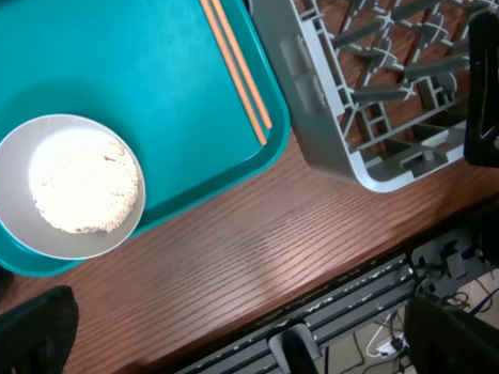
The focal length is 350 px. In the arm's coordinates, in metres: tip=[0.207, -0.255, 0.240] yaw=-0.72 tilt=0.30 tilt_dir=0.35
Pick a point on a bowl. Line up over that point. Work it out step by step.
Bowl: pixel (61, 245)
Spot straight below the gripper: (205, 168)
Error right in the picture: about -0.126 m
Error up in the picture: about -0.060 m
Picture right, in the arm's axes = (cos(yaw), sin(yaw)) = (cos(-0.72), sin(-0.72)) = (0.752, -0.659)
Picture up, in the arm's axes = (-sin(yaw), cos(yaw)) = (0.659, 0.752)
Move = error right * picture right + error up * picture up = -0.126 * (0.752, -0.659) + (-0.060) * (0.659, 0.752) = (-0.134, 0.038) m
Goal = tip + move = (0.207, -0.255) + (-0.134, 0.038) = (0.073, -0.217) m
Length of the move = sqrt((-0.134)^2 + 0.038^2) = 0.139 m
Already lined up (within 0.02 m)? 0.139 >= 0.02, so no
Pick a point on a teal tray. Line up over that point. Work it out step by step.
Teal tray: pixel (25, 53)
Spot straight below the gripper: (205, 168)
Error right in the picture: about -0.152 m
Error up in the picture: about 0.102 m
Picture right, in the arm's axes = (cos(yaw), sin(yaw)) = (cos(-0.72), sin(-0.72)) = (0.752, -0.659)
Picture up, in the arm's axes = (-sin(yaw), cos(yaw)) = (0.659, 0.752)
Move = error right * picture right + error up * picture up = -0.152 * (0.752, -0.659) + 0.102 * (0.659, 0.752) = (-0.047, 0.177) m
Goal = tip + move = (0.207, -0.255) + (-0.047, 0.177) = (0.160, -0.078) m
Length of the move = sqrt((-0.047)^2 + 0.177^2) = 0.183 m
Already lined up (within 0.02 m)? 0.183 >= 0.02, so no
